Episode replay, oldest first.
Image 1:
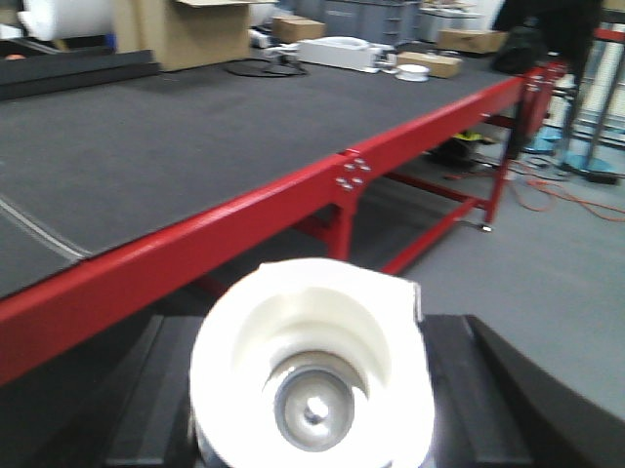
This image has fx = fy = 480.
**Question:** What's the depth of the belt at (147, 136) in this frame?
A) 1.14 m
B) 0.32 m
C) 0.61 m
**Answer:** A

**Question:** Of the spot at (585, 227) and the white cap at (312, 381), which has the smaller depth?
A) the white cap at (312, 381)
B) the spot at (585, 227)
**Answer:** A

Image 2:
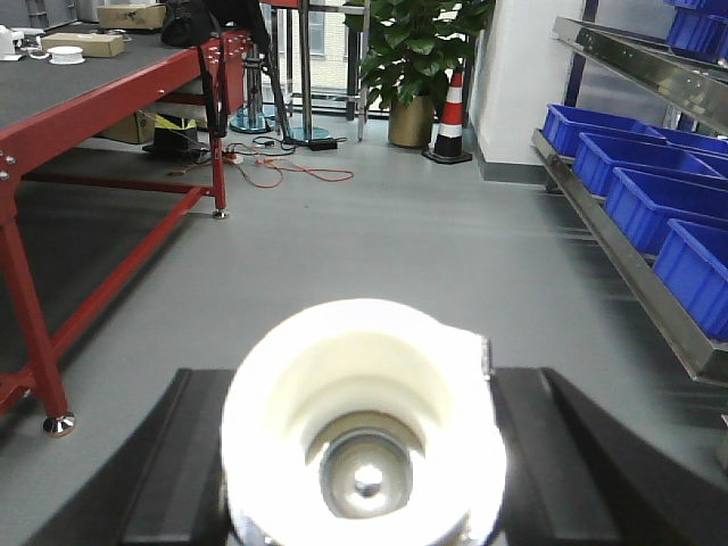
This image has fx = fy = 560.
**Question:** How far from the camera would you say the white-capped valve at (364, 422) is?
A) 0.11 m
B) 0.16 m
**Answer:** A

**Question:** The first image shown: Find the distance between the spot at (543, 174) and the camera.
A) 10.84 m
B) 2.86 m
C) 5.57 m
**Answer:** B

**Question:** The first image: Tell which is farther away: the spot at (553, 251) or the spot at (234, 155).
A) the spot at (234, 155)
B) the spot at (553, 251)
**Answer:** B

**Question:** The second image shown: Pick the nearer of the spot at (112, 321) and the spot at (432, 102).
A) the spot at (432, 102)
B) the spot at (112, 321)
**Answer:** B

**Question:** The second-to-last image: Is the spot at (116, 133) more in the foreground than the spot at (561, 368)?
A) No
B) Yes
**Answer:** B

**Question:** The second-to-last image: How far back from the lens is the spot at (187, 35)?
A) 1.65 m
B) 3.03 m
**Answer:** A

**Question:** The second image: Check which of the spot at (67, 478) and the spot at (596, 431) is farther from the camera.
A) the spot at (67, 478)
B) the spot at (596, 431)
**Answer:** A

